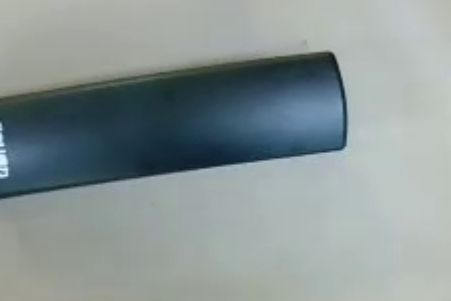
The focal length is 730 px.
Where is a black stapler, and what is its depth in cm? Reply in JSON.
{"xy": [147, 127], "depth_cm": 19.4}
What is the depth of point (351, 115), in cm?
24.3
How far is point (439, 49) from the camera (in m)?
0.24
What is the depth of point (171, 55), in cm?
23.8
